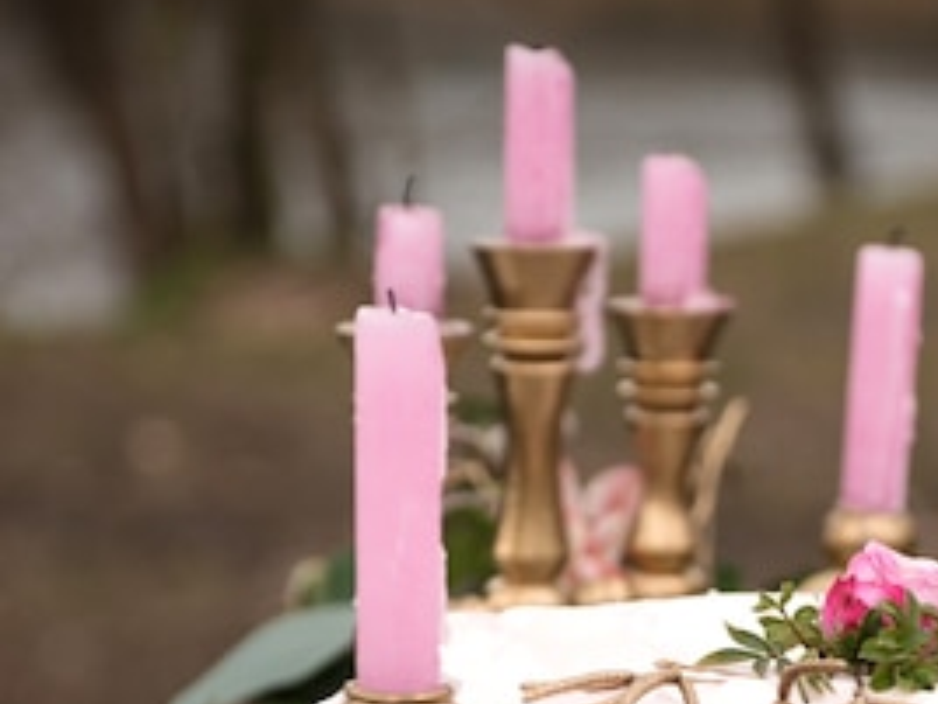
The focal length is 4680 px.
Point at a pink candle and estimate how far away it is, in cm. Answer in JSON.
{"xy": [400, 499], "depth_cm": 129.4}
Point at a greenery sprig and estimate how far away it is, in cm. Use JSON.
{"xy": [866, 642], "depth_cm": 139.1}
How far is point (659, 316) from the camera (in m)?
1.679
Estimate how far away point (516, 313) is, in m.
1.654
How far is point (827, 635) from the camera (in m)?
1.404
